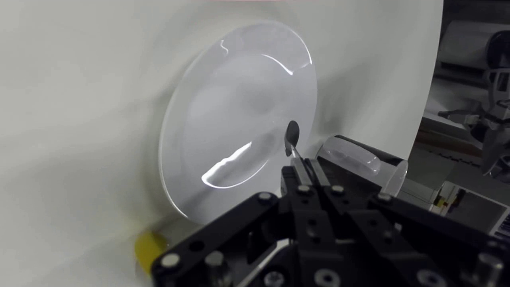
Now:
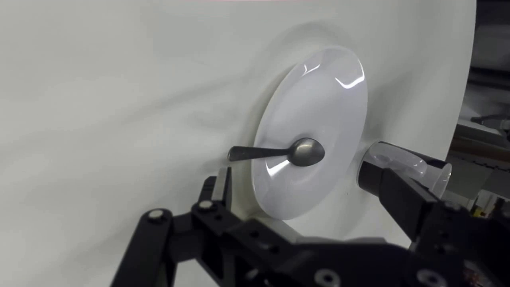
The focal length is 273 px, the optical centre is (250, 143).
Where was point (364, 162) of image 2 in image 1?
[319, 157]
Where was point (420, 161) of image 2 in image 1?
[374, 158]
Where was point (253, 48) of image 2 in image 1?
[152, 12]
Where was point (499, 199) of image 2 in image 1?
[460, 190]
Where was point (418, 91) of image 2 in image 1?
[380, 81]
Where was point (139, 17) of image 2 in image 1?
out of view
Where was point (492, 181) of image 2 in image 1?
[455, 173]
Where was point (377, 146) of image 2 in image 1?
[331, 140]
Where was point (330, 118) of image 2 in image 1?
[272, 108]
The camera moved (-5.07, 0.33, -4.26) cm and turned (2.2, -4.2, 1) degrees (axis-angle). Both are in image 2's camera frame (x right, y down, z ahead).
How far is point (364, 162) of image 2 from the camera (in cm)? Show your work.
Match in image 1: (319, 157)
Lens distortion: small
Without the rotation = (319, 157) rotated by (-2.2, 4.2, -1) degrees = (341, 167)
Shift in x = 341 - 364 = -23 px
Pixels from centre = 341 - 250 = 91 px
Depth = (focal length * move right - pixels from centre * move ahead) / shift = (273 * (-5.07) - 91 * (-4.26)) / (-23) = (-1384.11 - (-387.66)) / (-23) = -996.45 / (-23) = 43.3 cm
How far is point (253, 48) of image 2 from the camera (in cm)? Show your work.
Match in image 1: (152, 12)
Lens distortion: small
Without the rotation = (152, 12) rotated by (-2.2, 4.2, -1) degrees = (173, 29)
Shift in x = 173 - 253 = -80 px
Pixels from centre = 173 - 250 = -77 px
Depth = (focal length * move right - pixels from centre * move ahead) / shift = (273 * (-5.07) - (-77) * (-4.26)) / (-80) = (-1384.11 - 328.02) / (-80) = -1712.13 / (-80) = 21.4 cm
